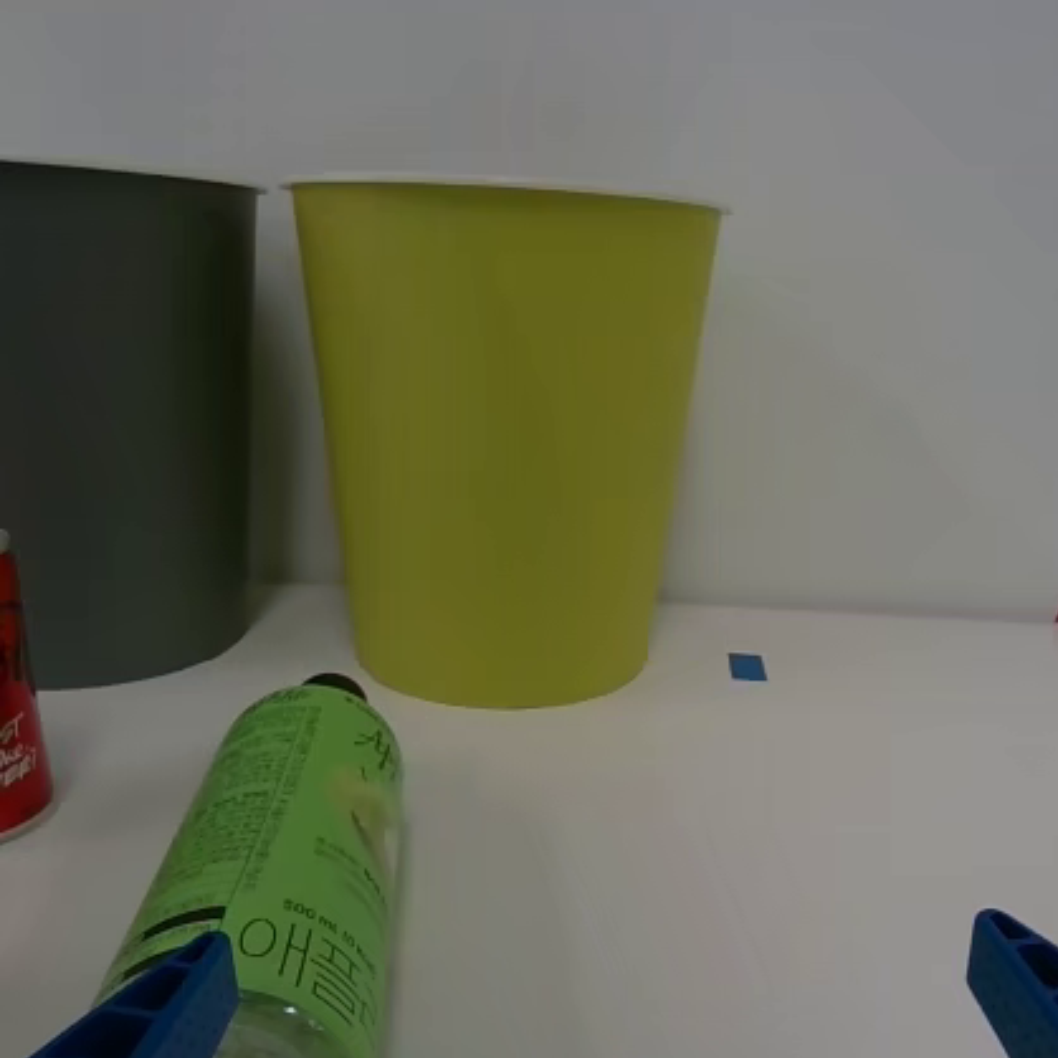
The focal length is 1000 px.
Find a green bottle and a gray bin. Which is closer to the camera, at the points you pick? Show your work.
Green bottle: at (277, 930), depth ≈ 21.9 cm
Gray bin: at (112, 459), depth ≈ 44.2 cm
Comparison: 21.9 < 44.2
Answer: green bottle
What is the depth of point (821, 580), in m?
0.647
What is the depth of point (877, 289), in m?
0.575
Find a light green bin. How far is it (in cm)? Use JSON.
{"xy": [502, 449], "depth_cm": 42.4}
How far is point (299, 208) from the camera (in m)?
0.419
